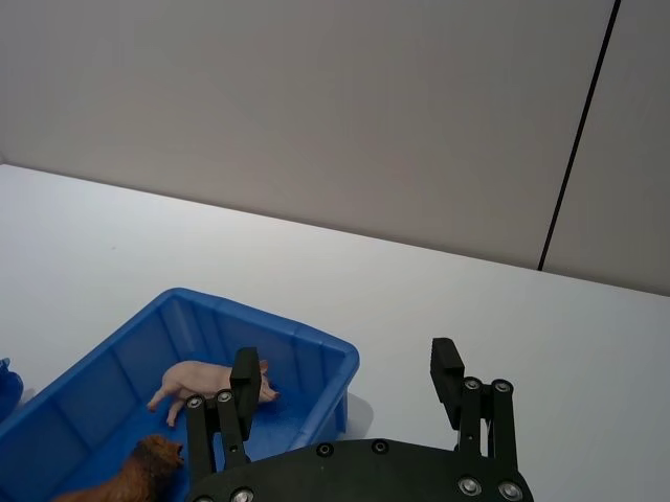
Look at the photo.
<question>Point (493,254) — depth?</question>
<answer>Estimated at 47.6 cm.</answer>
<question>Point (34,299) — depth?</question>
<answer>Estimated at 46.3 cm.</answer>
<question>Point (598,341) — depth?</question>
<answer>Estimated at 36.7 cm.</answer>
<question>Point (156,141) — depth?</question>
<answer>Estimated at 59.4 cm.</answer>
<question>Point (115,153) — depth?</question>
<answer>Estimated at 64.6 cm.</answer>
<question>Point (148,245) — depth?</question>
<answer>Estimated at 53.6 cm.</answer>
